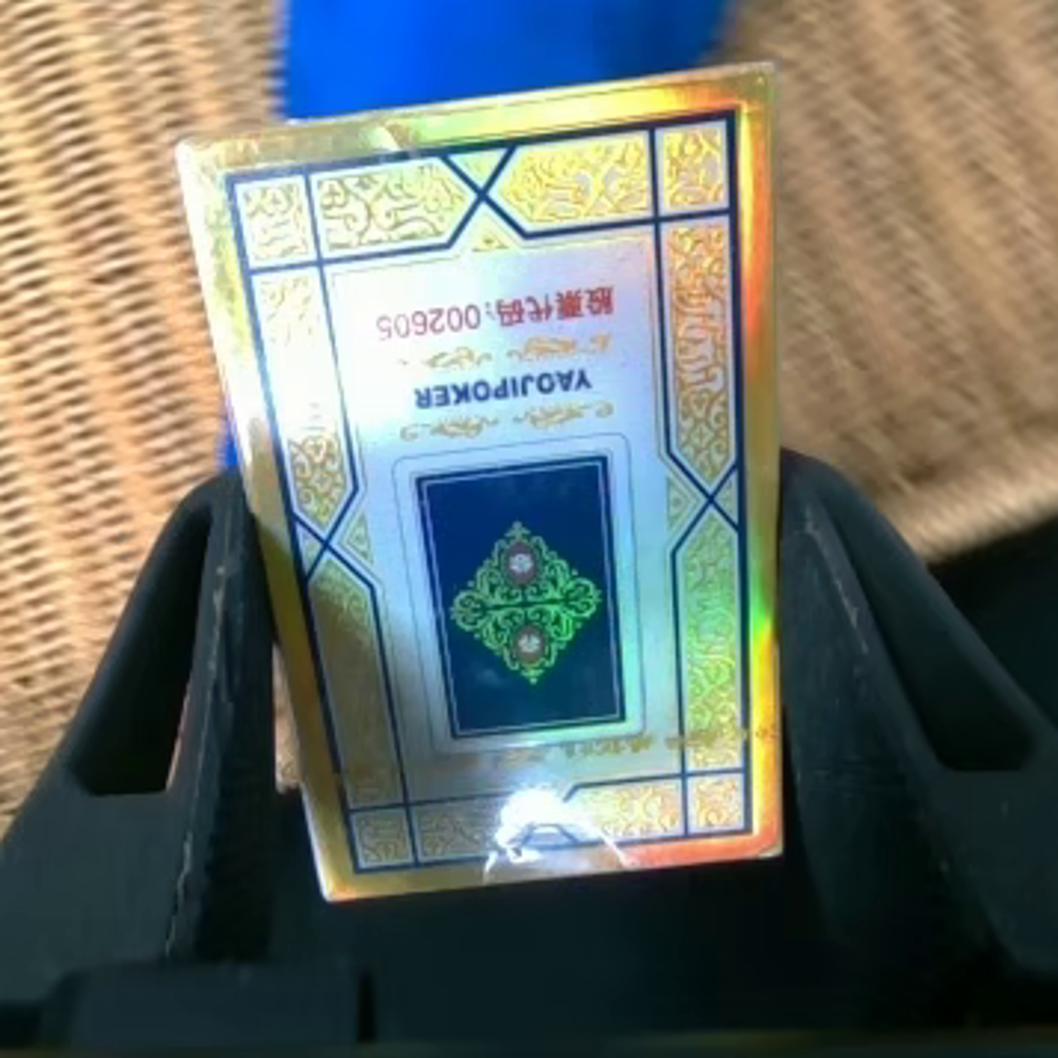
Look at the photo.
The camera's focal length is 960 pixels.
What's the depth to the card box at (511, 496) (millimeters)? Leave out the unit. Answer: 106
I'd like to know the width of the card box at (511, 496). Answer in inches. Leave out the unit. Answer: 2.3
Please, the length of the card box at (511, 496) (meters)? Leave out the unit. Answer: 0.091
